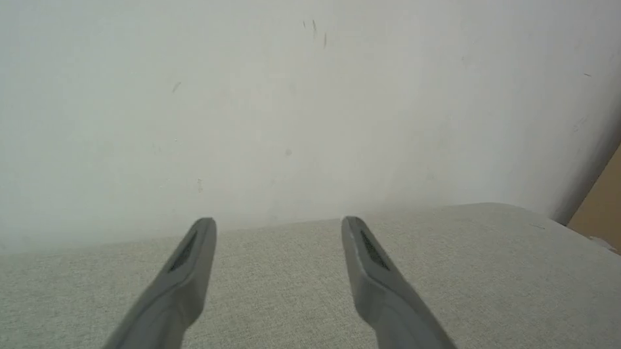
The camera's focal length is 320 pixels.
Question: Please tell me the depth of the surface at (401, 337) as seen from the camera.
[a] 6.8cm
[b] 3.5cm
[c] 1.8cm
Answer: a

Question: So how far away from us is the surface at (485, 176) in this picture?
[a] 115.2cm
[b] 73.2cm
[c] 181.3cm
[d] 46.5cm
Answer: b

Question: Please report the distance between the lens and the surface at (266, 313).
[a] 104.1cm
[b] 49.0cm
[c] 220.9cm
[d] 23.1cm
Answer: d

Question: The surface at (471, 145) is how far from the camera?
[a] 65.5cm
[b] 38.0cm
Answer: a

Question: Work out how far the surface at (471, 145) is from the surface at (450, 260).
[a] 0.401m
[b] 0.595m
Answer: a

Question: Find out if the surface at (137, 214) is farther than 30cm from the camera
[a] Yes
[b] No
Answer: a

